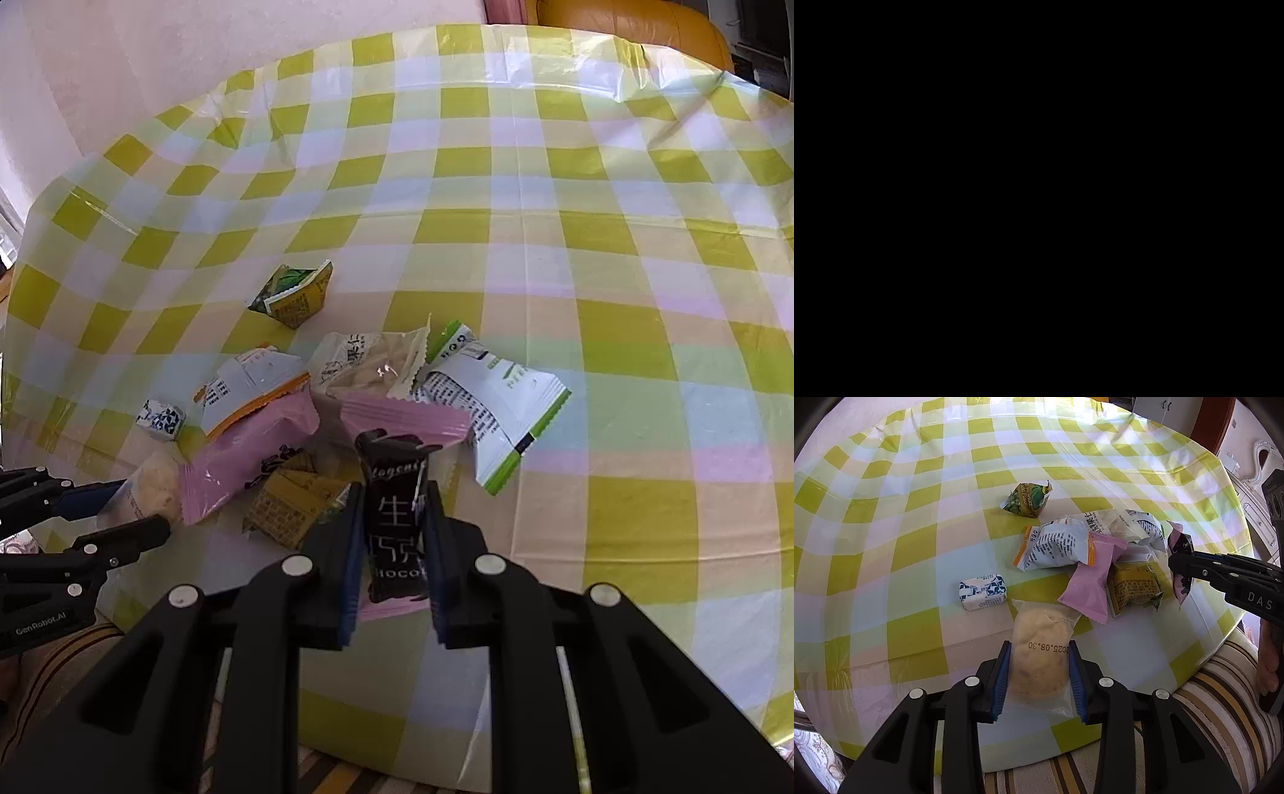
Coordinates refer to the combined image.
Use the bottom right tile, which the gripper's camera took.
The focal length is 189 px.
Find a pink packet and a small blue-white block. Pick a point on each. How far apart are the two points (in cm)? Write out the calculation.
Pink packet: pixel (1091, 587), depth ≈ 13.2 cm
Small blue-white block: pixel (983, 591), depth ≈ 13.2 cm
Gap across the image ≈ 7.8 cm
Depth gap = 13.2 - 13.2 = 0.0 cm
Straight-line distance = √(gap across the image² + depth gap²) = √(7.8² + 0.0²) = 7.8 cm
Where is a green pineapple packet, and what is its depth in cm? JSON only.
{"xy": [1026, 499], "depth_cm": 17.4}
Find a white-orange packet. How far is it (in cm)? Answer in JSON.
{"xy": [1055, 546], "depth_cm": 13.9}
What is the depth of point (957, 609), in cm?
13.9
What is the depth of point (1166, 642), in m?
0.140
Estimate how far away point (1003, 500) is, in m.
0.208
